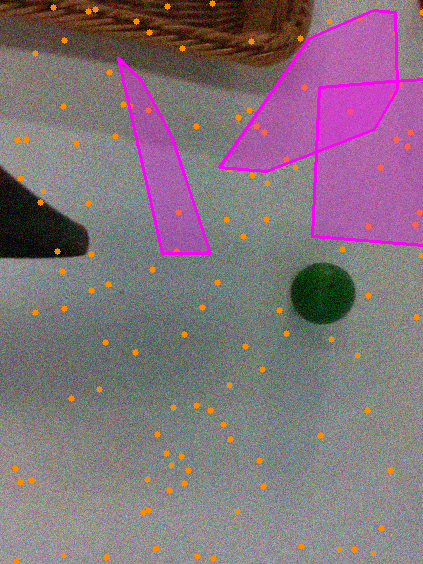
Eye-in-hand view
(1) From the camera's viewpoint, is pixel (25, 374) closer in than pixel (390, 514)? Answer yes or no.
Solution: Yes
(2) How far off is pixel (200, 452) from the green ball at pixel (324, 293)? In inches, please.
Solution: 5.6
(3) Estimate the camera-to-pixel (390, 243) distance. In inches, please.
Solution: 16.7
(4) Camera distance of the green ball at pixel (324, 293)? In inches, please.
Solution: 14.5
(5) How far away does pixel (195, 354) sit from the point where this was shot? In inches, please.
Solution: 15.0
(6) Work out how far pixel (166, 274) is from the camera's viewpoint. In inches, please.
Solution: 14.8
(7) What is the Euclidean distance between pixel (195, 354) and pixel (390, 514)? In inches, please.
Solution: 8.0
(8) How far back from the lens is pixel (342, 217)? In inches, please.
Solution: 16.3
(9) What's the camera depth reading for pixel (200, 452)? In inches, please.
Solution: 15.0
